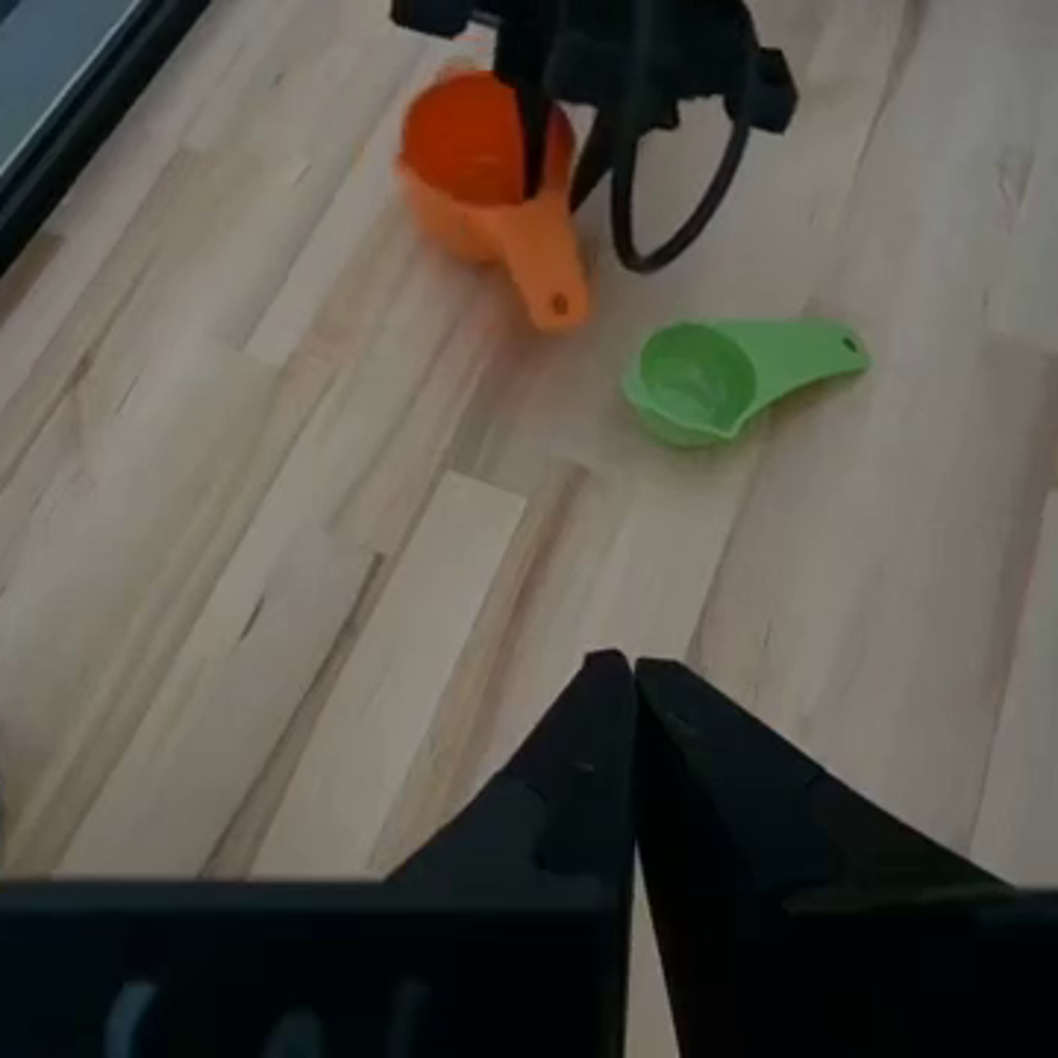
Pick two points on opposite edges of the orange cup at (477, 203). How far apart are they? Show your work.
True size ≈ 7.6 cm
Opposite edges: (413, 210), (568, 195)
Size in pixels = √((568 − 413)² + (210 − 195)²) = 156 px
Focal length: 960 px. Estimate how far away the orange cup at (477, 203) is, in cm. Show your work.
Distance = focal length × true size / size in pixels = 960 × 7.6 / 156 = 46.8 cm
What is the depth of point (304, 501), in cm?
44.1
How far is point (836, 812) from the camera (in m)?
0.068
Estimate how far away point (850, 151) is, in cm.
53.4
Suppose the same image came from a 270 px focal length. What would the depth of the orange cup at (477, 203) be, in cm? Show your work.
Distance = focal length × true size / size in pixels = 270 × 7.6 / 156 = 13.2 cm
